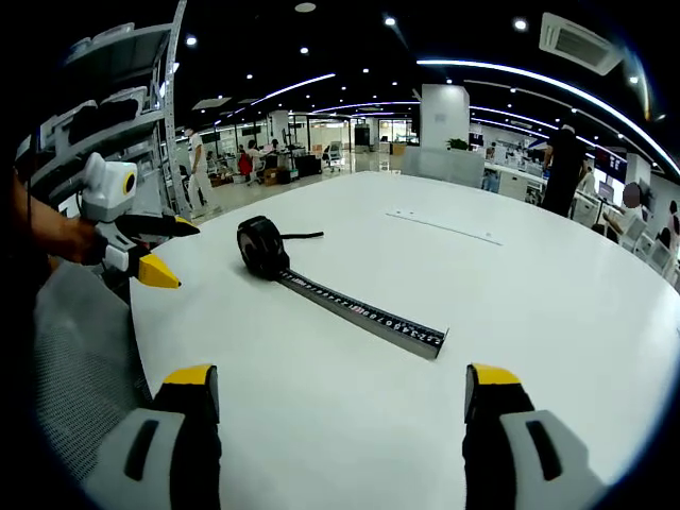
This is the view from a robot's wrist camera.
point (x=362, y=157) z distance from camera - 206 inches
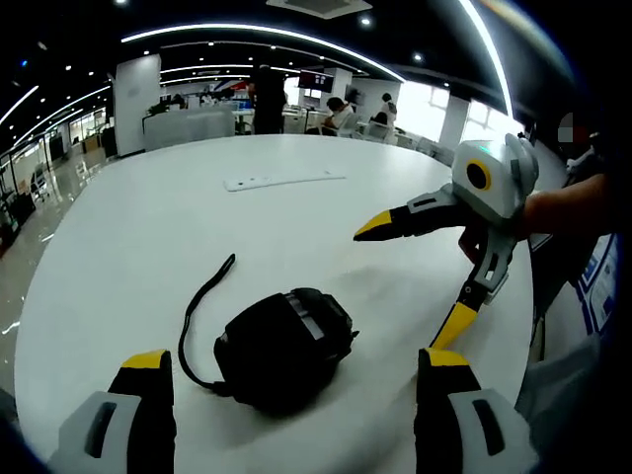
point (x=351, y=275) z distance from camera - 10 inches
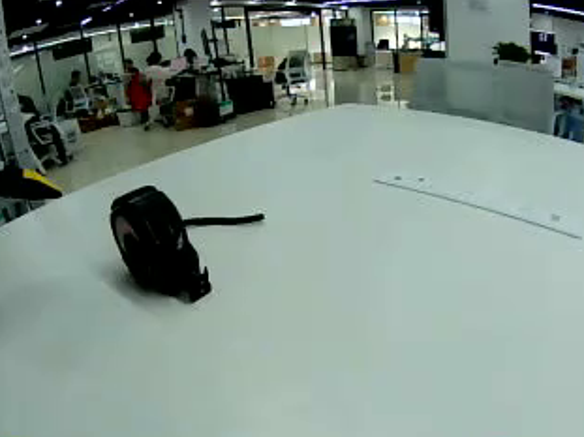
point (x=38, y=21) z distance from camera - 190 inches
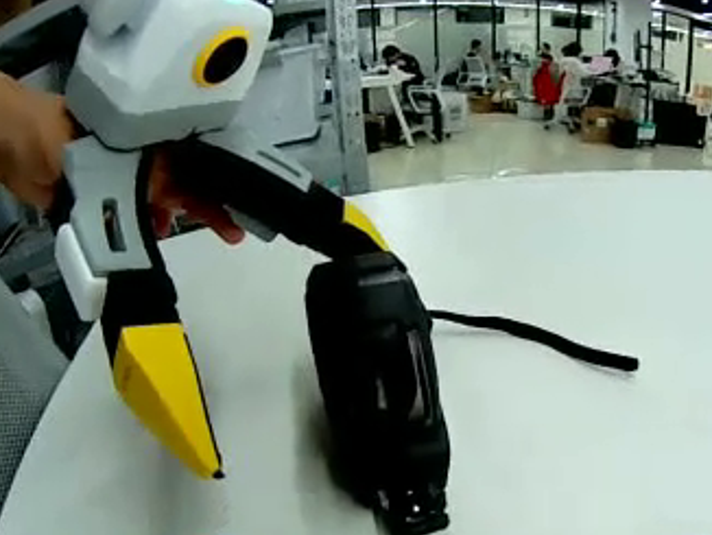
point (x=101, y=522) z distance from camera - 7 inches
